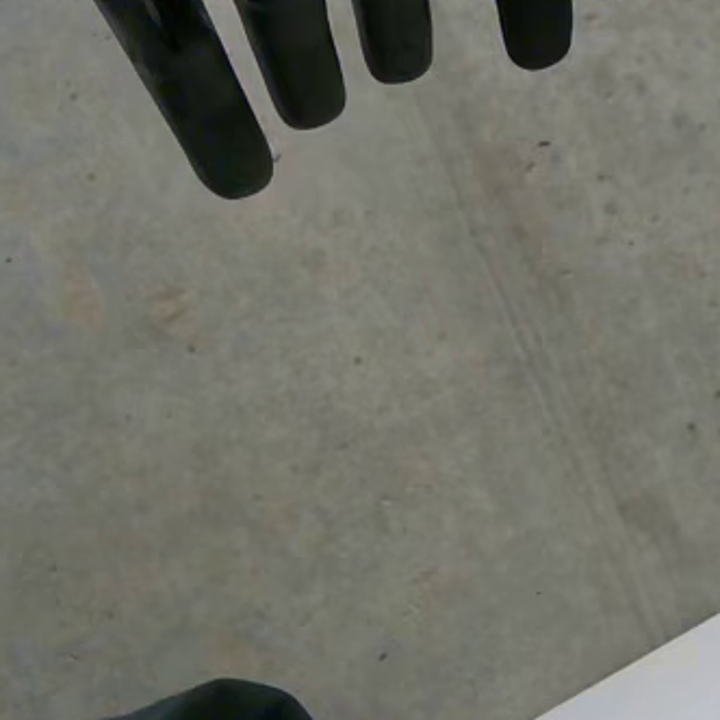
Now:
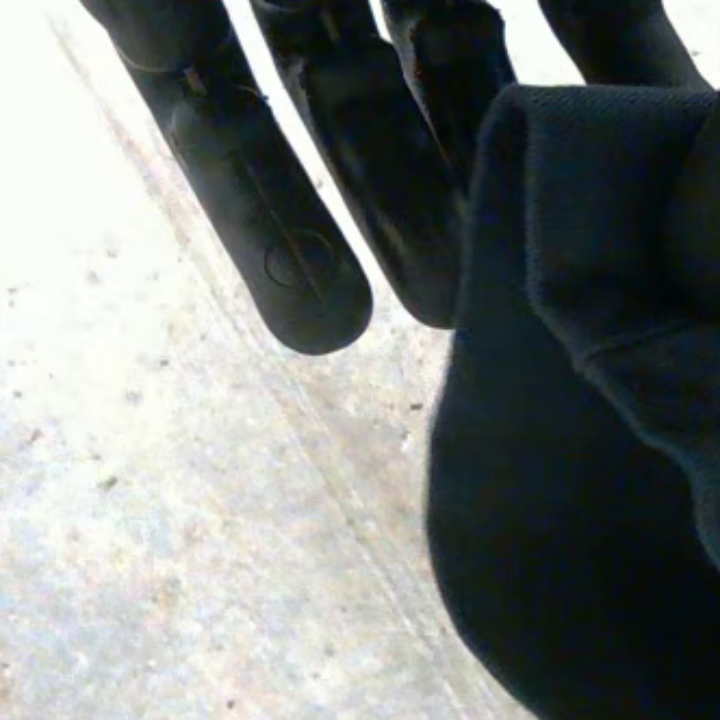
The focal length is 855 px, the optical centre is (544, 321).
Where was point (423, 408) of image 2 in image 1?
[550, 146]
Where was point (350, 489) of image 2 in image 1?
[476, 205]
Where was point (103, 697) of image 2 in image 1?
[257, 333]
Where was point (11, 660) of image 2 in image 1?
[187, 288]
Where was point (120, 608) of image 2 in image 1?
[275, 265]
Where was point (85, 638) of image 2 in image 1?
[246, 284]
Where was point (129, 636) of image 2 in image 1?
[281, 289]
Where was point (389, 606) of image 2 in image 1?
[496, 310]
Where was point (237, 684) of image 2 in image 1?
[365, 346]
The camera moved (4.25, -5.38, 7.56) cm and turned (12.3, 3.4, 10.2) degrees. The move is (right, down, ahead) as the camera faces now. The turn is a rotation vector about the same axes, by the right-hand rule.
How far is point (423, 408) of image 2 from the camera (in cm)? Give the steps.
Same point in image 1: (550, 146)
Lens distortion: small
Corrected for the turn = (550, 146) rotated by (-12.3, -3.4, -10.2) degrees = (485, 337)
Parallax in y = 337 − 408 = -71 px
Pixels from centre = 337 − 321 = 16 px
Depth = (focal length × move down − pixels from centre × move ahead) / parallax = (855 × (-5.38) − 16 × 7.56) / (-71) = (-4599.9 − 120.96) / (-71) = -4720.86 / (-71) = 66.5 cm
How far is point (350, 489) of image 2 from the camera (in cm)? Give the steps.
Same point in image 1: (476, 205)
Lens distortion: small
Corrected for the turn = (476, 205) rotated by (-12.3, -3.4, -10.2) degrees = (422, 407)
Parallax in y = 407 − 489 = -82 px
Pixels from centre = 407 − 321 = 86 px
Depth = (focal length × move down − pixels from centre × move ahead) / parallax = (855 × (-5.38) − 86 × 7.56) / (-82) = (-4599.9 − 650.16) / (-82) = -5250.06 / (-82) = 64.0 cm
